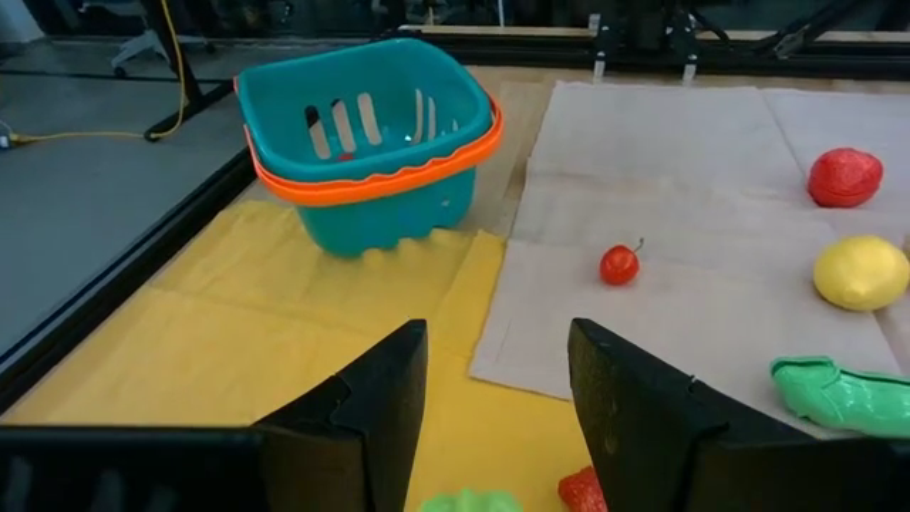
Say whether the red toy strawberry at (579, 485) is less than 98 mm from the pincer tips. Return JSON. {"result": false}
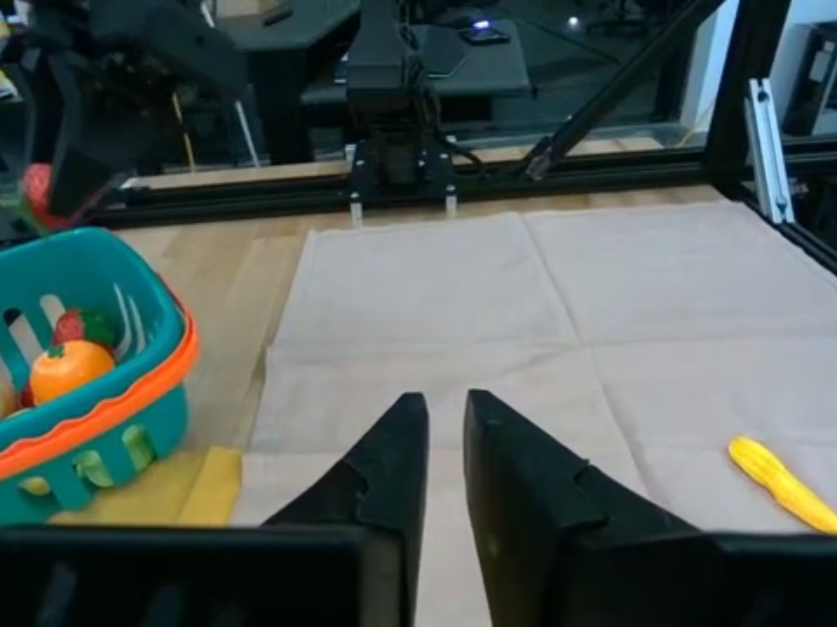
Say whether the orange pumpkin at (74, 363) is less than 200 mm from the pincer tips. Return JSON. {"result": false}
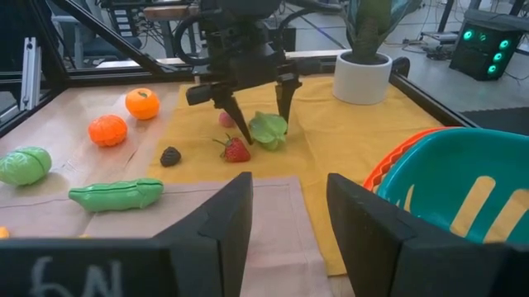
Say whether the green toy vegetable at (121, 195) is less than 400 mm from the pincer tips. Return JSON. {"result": true}
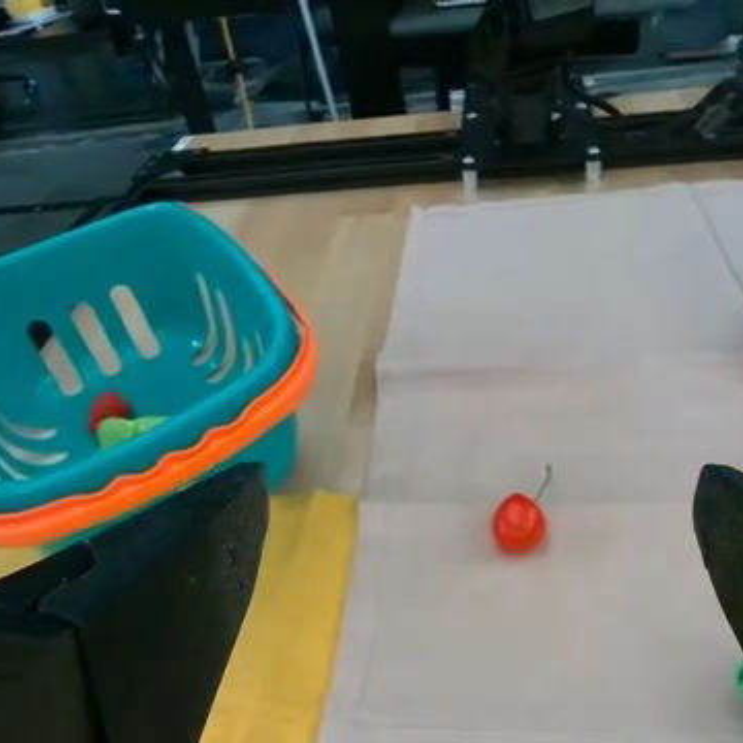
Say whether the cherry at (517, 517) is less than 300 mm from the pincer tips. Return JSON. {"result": true}
